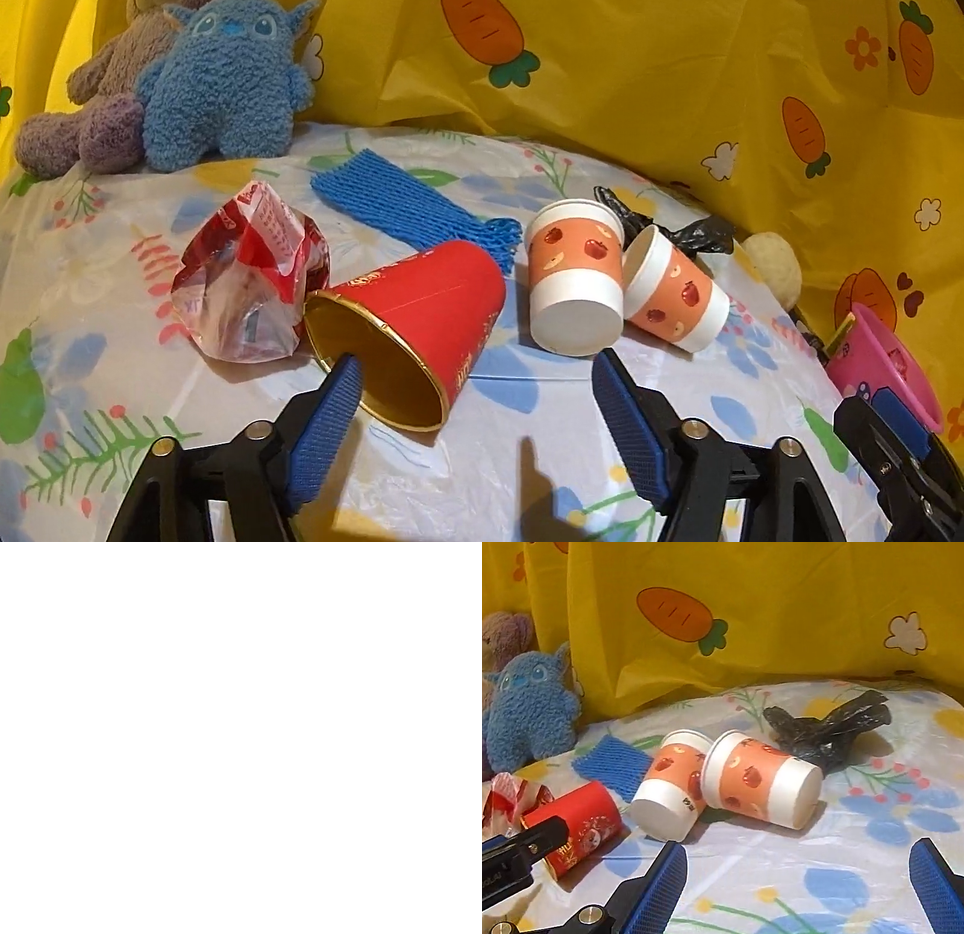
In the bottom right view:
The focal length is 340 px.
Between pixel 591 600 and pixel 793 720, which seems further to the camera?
pixel 591 600

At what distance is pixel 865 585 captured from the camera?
14.48 inches

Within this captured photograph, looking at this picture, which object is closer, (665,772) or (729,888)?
(729,888)

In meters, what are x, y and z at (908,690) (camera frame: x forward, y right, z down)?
(0.432, 0.264, -0.073)

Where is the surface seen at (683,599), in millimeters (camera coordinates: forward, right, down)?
(526, -73, -227)

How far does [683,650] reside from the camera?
0.566 m

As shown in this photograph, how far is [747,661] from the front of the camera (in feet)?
1.727

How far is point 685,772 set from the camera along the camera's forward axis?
278 millimetres

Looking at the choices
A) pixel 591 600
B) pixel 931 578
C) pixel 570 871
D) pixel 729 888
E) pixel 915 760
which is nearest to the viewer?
pixel 729 888

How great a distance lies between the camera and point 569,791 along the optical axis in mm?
409

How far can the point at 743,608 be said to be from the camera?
0.486 m

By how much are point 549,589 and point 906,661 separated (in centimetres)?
60.6

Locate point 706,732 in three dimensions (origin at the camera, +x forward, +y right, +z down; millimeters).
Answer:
(470, -23, -8)

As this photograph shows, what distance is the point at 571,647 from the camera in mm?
520

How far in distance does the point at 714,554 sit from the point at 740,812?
1.275 ft

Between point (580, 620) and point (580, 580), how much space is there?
62 mm

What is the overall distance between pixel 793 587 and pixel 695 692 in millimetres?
242

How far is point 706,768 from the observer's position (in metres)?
0.274

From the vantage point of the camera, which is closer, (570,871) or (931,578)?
(570,871)

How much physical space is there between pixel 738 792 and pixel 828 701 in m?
0.259

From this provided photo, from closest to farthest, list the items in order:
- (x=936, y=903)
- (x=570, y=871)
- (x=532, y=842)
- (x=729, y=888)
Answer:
(x=936, y=903) < (x=532, y=842) < (x=729, y=888) < (x=570, y=871)

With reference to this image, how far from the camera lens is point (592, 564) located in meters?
0.420

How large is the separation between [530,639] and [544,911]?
596mm
